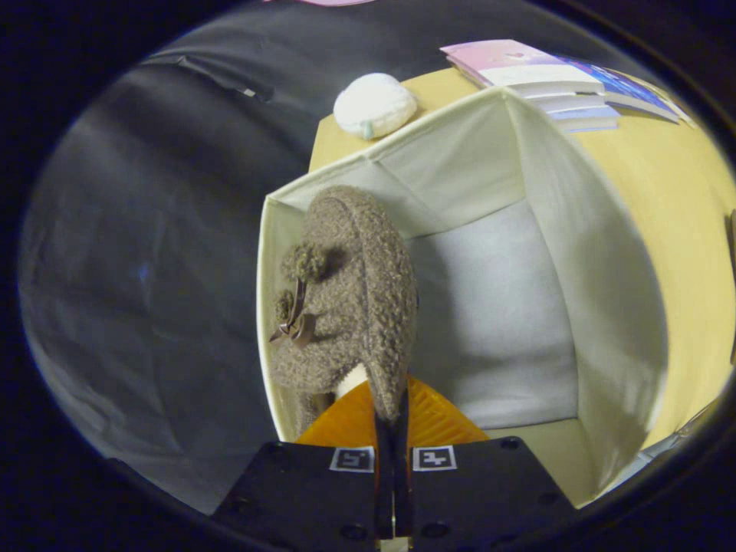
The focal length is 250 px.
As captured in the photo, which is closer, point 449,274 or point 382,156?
point 382,156

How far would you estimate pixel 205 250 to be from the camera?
1.365 ft

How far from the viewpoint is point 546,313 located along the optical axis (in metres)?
0.185

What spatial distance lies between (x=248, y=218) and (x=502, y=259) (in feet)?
1.680

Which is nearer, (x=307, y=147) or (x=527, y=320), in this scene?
(x=527, y=320)

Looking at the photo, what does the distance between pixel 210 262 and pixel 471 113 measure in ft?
1.601

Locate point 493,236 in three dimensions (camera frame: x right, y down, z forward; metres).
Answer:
(0.127, -0.048, 0.232)

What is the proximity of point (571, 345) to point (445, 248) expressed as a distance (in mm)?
174

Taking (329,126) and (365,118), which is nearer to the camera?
(365,118)

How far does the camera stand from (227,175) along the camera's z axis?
46.6cm

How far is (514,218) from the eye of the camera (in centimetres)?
22.1

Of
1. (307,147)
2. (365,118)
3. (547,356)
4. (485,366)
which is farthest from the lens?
(307,147)

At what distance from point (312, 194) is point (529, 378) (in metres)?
0.266

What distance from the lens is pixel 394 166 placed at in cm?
15.4

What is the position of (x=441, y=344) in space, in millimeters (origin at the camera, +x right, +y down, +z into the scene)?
(75, 80, 240)

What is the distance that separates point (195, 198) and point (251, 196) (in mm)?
148

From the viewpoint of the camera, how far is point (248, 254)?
1.639 feet

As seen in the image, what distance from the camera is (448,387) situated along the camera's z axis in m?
0.223

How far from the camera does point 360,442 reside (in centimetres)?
7.3

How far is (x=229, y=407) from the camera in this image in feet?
1.240

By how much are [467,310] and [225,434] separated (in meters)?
0.523

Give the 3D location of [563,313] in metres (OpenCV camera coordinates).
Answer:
(0.176, 0.037, 0.174)

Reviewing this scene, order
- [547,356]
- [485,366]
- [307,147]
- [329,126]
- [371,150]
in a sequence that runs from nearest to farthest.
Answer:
1. [371,150]
2. [547,356]
3. [485,366]
4. [329,126]
5. [307,147]
